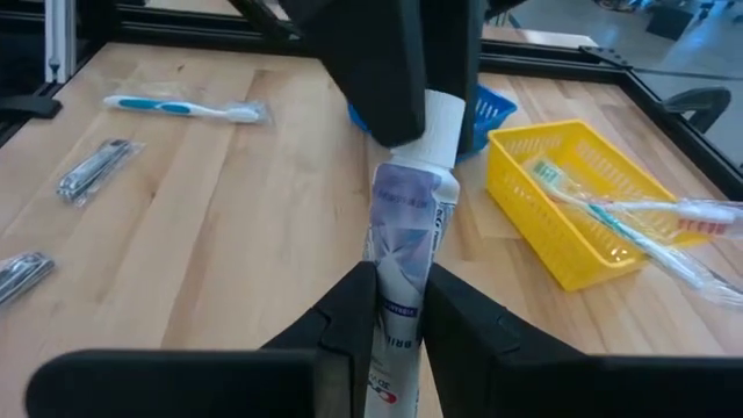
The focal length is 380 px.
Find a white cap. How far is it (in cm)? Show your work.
Location: (432, 150)
Edge pixels: (422, 159), (439, 92)
Size in the image = sqrt((439 - 422)^2 + (159 - 92)^2) = 69 px
Physical size: about 1.7 cm
Depth = focal length * physical size / size in the image = 380 * 1.7 / 69 = 9.4 cm
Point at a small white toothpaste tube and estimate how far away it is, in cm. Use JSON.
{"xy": [416, 186], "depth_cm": 9.1}
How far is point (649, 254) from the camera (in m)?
0.248
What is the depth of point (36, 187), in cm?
30.8
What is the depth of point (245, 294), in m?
0.264
